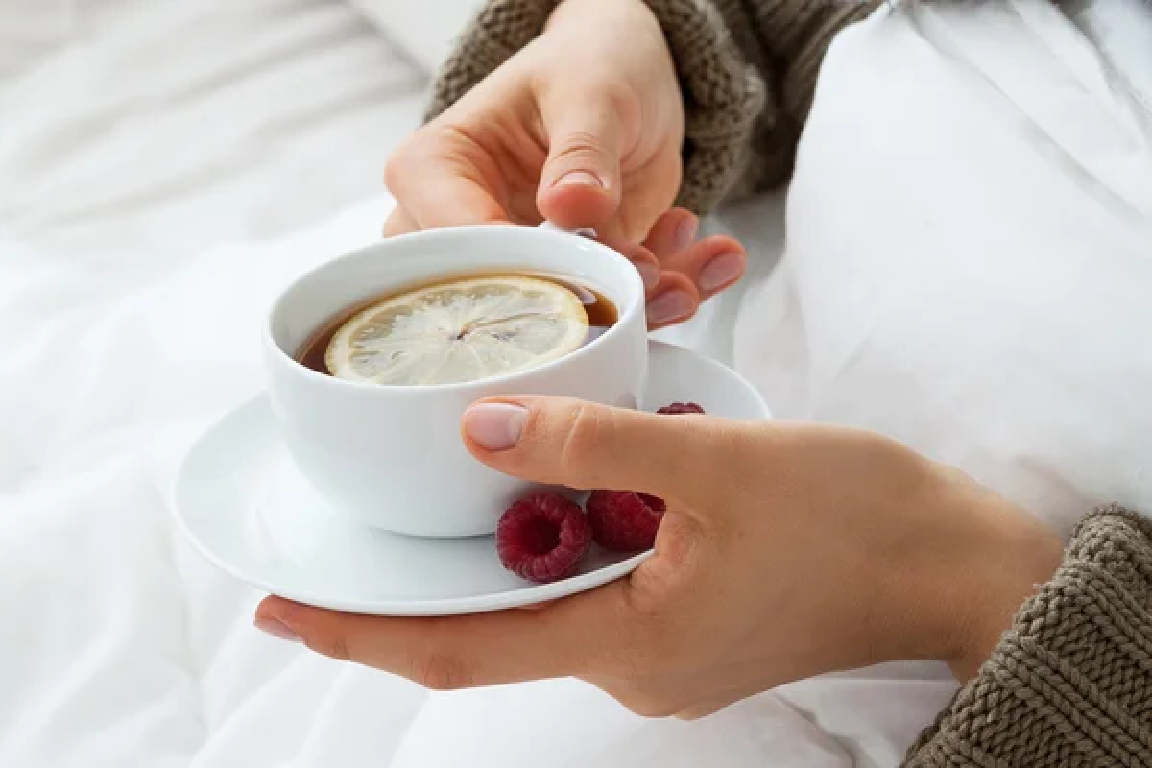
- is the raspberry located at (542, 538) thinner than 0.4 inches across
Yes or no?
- No.
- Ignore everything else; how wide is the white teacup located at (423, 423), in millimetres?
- The white teacup located at (423, 423) is approximately 94 millimetres in width.
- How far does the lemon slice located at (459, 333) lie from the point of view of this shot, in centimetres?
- In this image, the depth of the lemon slice located at (459, 333) is roughly 48.3 centimetres.
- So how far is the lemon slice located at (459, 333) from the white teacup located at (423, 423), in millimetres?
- The distance from the lemon slice located at (459, 333) to the white teacup located at (423, 423) is 37 millimetres.
